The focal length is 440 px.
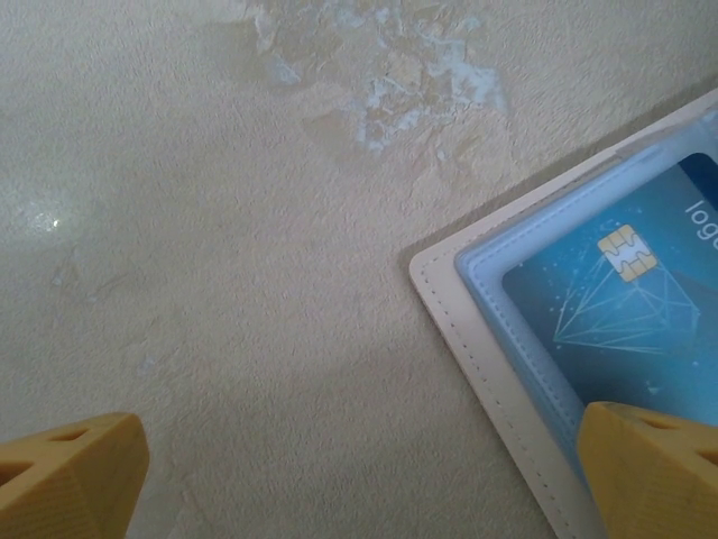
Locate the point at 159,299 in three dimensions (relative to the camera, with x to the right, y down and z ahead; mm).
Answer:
(-52, 9, 117)

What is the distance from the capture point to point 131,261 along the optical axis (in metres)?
0.12

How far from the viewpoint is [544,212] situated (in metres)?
0.11

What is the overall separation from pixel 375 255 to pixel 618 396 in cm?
6.4

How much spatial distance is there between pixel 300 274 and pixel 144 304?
0.04 meters

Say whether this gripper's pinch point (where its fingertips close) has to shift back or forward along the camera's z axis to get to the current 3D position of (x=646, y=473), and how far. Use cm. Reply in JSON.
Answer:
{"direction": "back", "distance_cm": 2.1}

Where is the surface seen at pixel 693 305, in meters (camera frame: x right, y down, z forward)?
(0.076, 0.009, 0.096)

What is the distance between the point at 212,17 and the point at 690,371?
15.5cm

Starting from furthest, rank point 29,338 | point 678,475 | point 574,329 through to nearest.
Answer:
point 29,338
point 574,329
point 678,475

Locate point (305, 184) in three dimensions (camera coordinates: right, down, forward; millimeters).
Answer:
(-13, -22, 119)

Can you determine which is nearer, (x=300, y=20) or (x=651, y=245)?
(x=651, y=245)

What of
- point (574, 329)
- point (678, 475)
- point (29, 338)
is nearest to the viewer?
point (678, 475)

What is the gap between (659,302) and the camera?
0.319 feet

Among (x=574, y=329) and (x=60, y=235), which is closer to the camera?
(x=574, y=329)

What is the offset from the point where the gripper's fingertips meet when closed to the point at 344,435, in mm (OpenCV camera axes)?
(-3, 7, 14)

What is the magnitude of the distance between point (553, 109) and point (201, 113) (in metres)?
0.10

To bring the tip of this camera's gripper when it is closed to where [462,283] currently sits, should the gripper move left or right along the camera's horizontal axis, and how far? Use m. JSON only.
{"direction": "right", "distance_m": 0.027}

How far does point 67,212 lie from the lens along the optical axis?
0.406 ft

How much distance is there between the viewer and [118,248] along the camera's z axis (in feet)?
0.40

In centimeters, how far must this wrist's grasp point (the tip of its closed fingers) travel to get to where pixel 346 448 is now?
1.8

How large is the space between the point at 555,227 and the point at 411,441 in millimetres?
63

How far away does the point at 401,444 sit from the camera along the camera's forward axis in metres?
0.11

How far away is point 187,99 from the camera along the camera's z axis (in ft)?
0.41

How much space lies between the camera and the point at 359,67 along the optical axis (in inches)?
4.83

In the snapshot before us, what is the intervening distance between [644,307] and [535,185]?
39 mm

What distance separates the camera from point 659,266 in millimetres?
98

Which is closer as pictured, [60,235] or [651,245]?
[651,245]
